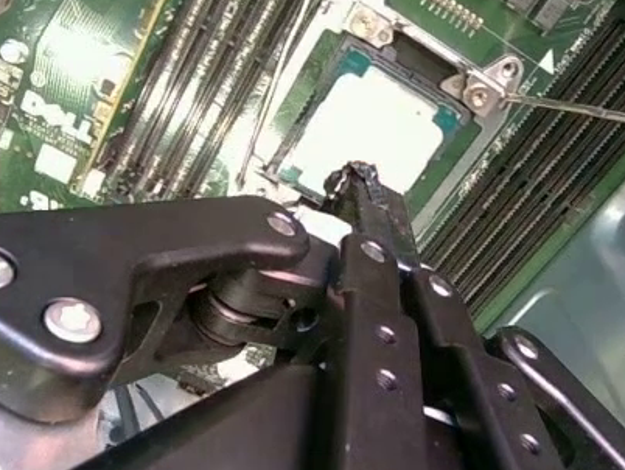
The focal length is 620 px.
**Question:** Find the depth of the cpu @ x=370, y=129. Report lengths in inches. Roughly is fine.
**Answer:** Approximately 8 in.

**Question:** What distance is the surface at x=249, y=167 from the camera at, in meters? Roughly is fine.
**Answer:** Roughly 0.23 m from the viewpoint.

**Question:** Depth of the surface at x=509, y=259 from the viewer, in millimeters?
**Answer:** About 246 mm from the camera.

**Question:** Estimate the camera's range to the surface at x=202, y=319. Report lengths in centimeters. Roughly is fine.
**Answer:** Approximately 11 cm.

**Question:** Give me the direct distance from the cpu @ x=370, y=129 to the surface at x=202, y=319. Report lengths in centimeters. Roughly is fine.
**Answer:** I'd say 12 cm.

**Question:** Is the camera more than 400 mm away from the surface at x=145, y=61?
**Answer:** No.

